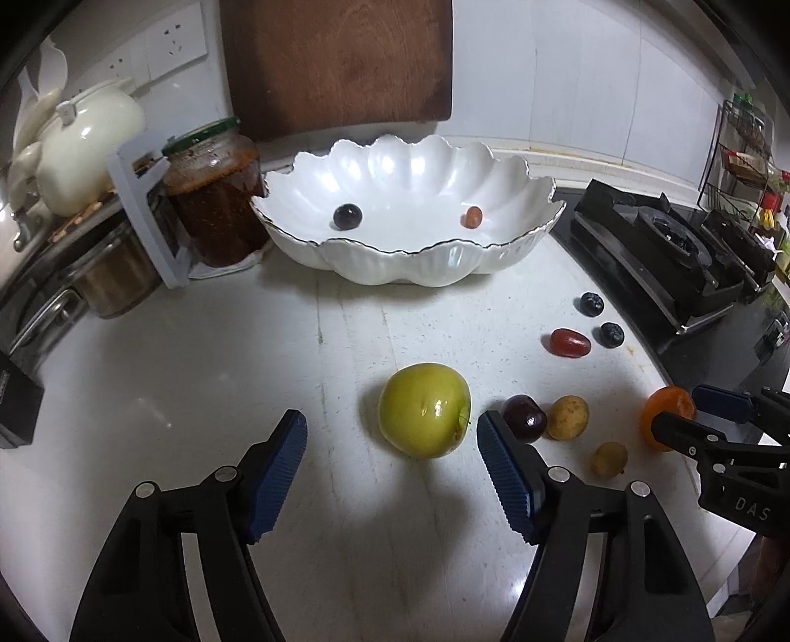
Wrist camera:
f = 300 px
### By the rule that equal-sized things look smaller with distance, which of two equal-sized objects at these positions would seem largest, the green apple or the jar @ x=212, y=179?
Options: the green apple | the jar
the green apple

### If a spotlight crossed the photo starting at the right edge, would it light the jar before or after lighting the centre?
Options: after | before
after

### Were the jar and the green apple swapped, would the camera then see the green apple to the right or left of the jar?
Options: right | left
left

### Moving straight at a fixed speed, which of the jar or the green apple would take the camera more seconds to touch?
Options: the green apple | the jar
the jar

